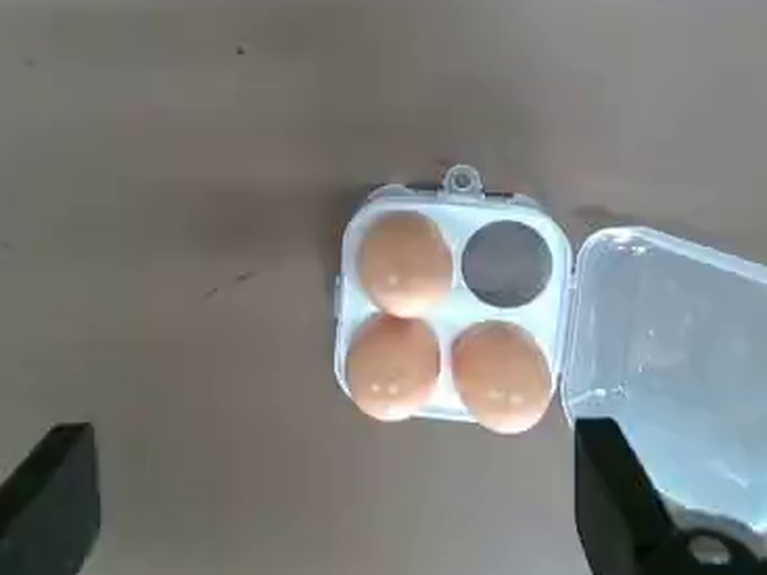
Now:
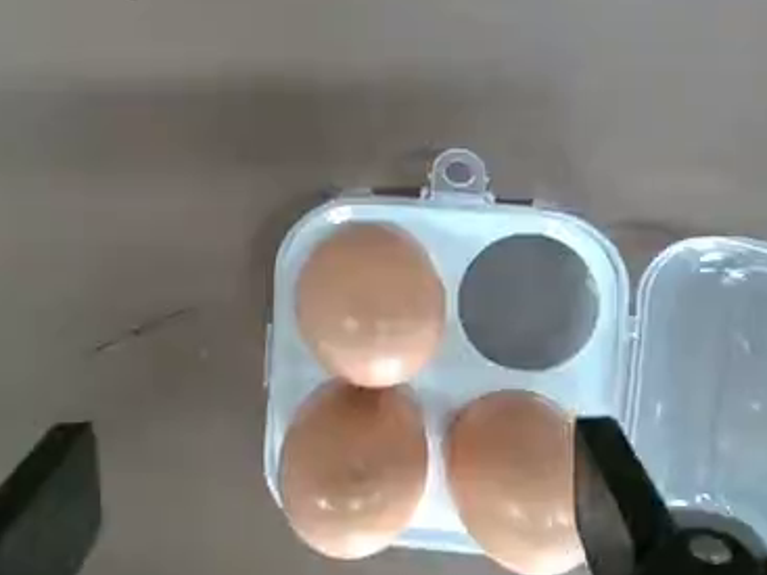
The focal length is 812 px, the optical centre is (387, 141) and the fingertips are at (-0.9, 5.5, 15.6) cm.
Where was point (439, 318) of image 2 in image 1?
[449, 274]
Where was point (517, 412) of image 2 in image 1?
[497, 334]
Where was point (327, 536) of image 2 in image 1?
[376, 408]
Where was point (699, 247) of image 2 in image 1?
[614, 233]
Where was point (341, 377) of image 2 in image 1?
[385, 311]
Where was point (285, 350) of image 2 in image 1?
[349, 294]
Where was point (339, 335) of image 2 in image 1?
[385, 285]
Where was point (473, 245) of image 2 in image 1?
[471, 227]
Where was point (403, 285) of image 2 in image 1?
[425, 253]
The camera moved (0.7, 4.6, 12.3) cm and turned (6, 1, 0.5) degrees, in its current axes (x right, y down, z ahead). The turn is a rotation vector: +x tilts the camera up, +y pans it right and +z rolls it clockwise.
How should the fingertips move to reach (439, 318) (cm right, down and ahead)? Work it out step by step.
Match in image 1: (449, 274)
Lens distortion: small
Without the rotation = (449, 274) rotated by (-6, -1, -0.5) degrees = (438, 362)
Disparity in y = 362 - 318 = 44 px
Pixels from centre = 362 - 141 = 221 px
Depth = (focal length * move down - pixels from centre * move ahead) / disparity = (812 * 4.6 - 221 * 12.3) / 44 = (3735.2 - 2718.3) / 44 = 1016.9 / 44 = 23.1 cm
Right of the camera = (x - centre x) * depth / focal length = (439 - 387) * 23.1 / 812 = 1.5 cm
Down from the camera = (y - centre y) * depth / focal length = (318 - 141) * 23.1 / 812 = 5.0 cm
From the fingertips = (right, down, depth) - fingertips = (1.5, 5.0, 23.1) - (-0.9, 5.5, 15.6) = (2.4, -0.5, 7.5) cm
Between the fingers? no
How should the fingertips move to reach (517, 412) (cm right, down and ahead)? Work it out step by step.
Match in image 1: (497, 334)
Lens distortion: small
Without the rotation = (497, 334) rotated by (-6, -1, -0.5) degrees = (488, 425)
Disparity in x = 488 - 517 = -29 px
Pixels from centre = 488 - 387 = 101 px
Depth = (focal length * move right - pixels from centre * move ahead) / disparity = (812 * 0.7 - 101 * 12.3) / (-29) = (568.4 - 1242.3) / (-29) = -673.9 / (-29) = 23.2 cm
Right of the camera = (x - centre x) * depth / focal length = (517 - 387) * 23.2 / 812 = 3.7 cm
Down from the camera = (y - centre y) * depth / focal length = (412 - 141) * 23.2 / 812 = 7.7 cm
From the fingertips = (right, down, depth) - fingertips = (3.7, 7.7, 23.2) - (-0.9, 5.5, 15.6) = (4.6, 2.2, 7.6) cm
Between the fingers? no
